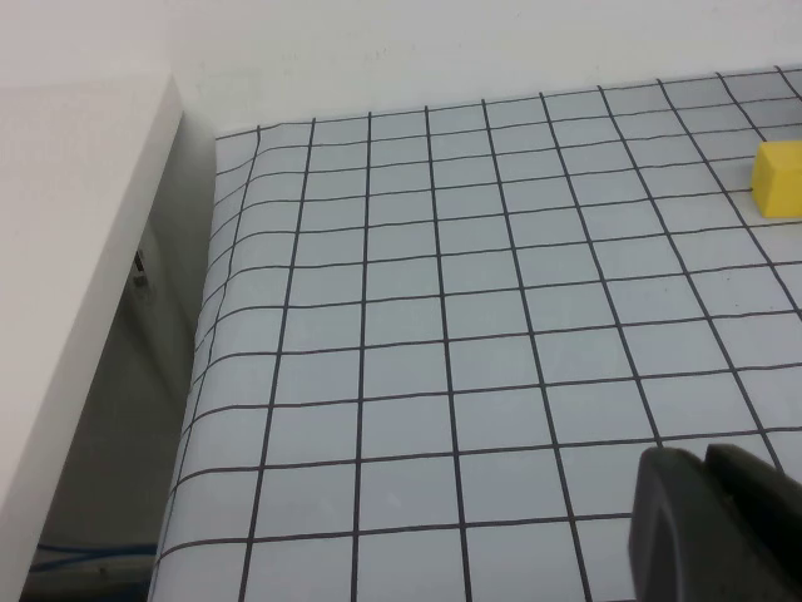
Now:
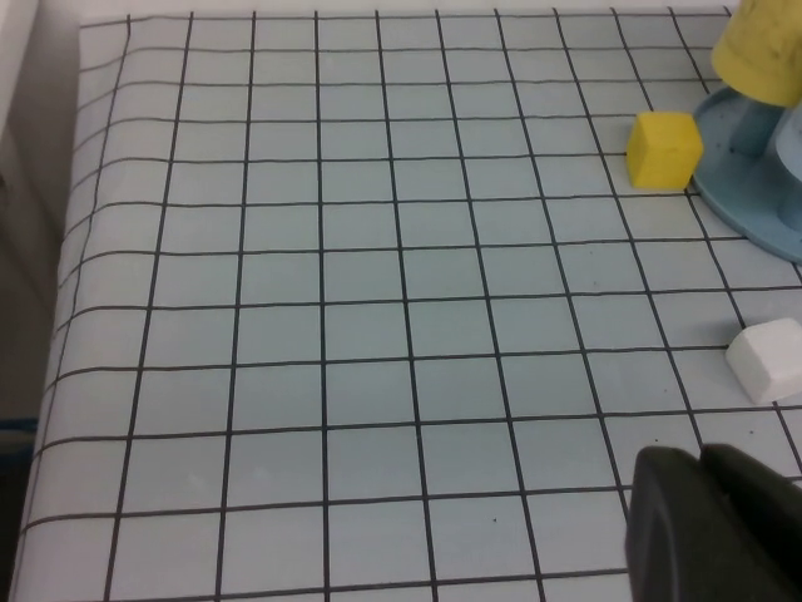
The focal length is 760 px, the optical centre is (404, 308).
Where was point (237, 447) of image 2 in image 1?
[367, 474]
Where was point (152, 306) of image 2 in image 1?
[281, 352]
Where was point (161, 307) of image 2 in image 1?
[289, 352]
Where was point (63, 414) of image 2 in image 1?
[198, 451]
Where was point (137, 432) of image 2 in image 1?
[268, 462]
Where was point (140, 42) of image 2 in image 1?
[269, 144]
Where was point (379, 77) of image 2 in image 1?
[488, 149]
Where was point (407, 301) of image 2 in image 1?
[534, 334]
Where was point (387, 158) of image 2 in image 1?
[502, 213]
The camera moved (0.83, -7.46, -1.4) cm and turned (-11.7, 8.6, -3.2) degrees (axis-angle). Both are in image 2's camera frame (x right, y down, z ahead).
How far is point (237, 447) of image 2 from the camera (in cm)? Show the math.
Match in image 1: (367, 474)
Lens distortion: small
Corrected for the turn = (367, 474) rotated by (11.7, -8.6, 3.2) degrees = (248, 312)
Disparity in y = 312 − 447 = -135 px
Pixels from centre = 312 − 308 = 4 px
Depth = (focal length × move down − pixels from centre × move ahead) / disparity = (760 × (-7.46) − 4 × (-1.4)) / (-135) = (-5669.6 − (-5.6)) / (-135) = -5664 / (-135) = 42.0 cm
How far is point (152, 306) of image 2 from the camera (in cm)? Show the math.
Match in image 1: (281, 352)
Lens distortion: small
Corrected for the turn = (281, 352) rotated by (11.7, -8.6, 3.2) degrees = (160, 184)
Disparity in y = 184 − 306 = -122 px
Pixels from centre = 184 − 308 = -124 px
Depth = (focal length × move down − pixels from centre × move ahead) / disparity = (760 × (-7.46) − (-124) × (-1.4)) / (-122) = (-5669.6 − 173.6) / (-122) = -5843.2 / (-122) = 47.9 cm
